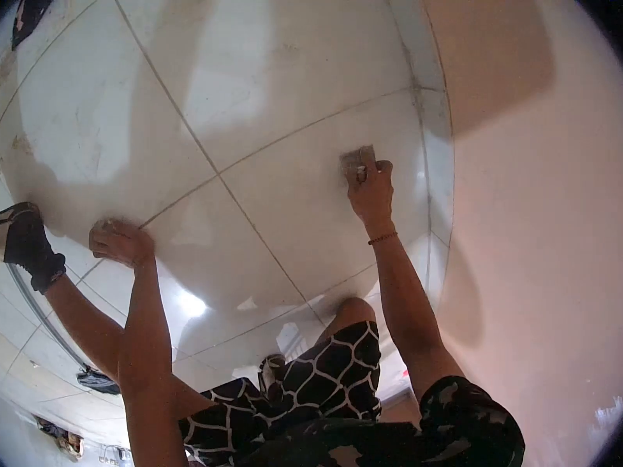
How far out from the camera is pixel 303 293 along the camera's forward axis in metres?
0.60

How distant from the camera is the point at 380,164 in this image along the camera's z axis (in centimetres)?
40.5

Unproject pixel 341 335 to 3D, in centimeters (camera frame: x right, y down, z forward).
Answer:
(7.7, 25.2, 55.4)

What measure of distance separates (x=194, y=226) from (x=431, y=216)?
63.5 centimetres

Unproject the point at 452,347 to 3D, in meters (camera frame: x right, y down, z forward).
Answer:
(0.585, 0.456, 0.774)

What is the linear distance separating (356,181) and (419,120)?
0.21m

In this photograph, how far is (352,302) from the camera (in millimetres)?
662

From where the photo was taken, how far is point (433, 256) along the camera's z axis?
27.22 inches

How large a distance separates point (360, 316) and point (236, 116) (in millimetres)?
540

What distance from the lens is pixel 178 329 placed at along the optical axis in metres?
0.56

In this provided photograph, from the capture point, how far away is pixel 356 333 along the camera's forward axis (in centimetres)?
55.3

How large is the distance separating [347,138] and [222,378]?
825 millimetres

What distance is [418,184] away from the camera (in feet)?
1.74

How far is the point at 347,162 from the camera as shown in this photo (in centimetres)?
41.5

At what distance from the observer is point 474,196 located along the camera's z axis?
389 millimetres

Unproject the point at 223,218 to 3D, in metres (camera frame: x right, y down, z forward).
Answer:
(-0.218, -0.039, 0.569)
